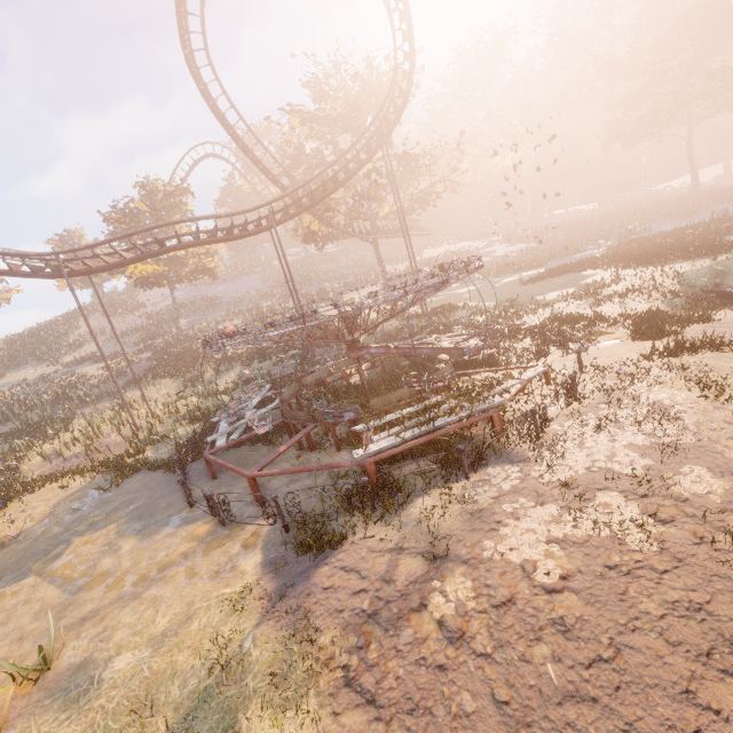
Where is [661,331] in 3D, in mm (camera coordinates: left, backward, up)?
(-9851, -12242, 1167)

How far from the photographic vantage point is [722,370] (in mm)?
8891

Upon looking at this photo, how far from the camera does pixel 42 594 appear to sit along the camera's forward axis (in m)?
8.00

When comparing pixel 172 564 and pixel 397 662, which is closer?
pixel 397 662

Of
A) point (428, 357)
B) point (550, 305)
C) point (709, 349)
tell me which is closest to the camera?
point (709, 349)

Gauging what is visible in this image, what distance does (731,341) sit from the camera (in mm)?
9523

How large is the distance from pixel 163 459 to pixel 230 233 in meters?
12.5

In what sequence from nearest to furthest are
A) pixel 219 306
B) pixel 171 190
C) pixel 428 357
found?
1. pixel 428 357
2. pixel 171 190
3. pixel 219 306

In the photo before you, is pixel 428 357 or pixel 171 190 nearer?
pixel 428 357

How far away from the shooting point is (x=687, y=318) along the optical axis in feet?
41.5

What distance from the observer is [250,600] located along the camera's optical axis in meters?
6.00

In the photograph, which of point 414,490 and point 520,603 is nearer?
point 520,603

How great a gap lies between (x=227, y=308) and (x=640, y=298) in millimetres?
44083

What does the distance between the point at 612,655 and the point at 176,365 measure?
33.4 m

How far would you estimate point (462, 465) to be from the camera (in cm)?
736

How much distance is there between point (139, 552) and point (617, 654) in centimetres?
950

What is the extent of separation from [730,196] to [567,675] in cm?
5743

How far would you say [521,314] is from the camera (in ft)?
65.0

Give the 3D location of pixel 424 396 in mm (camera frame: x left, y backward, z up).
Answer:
(-1581, -10016, -829)

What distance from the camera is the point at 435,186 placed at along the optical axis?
32.6 meters

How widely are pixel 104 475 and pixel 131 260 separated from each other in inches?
418

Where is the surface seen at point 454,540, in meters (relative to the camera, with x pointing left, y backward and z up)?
(-1.43, -5.96, -2.82)

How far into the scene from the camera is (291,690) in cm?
454
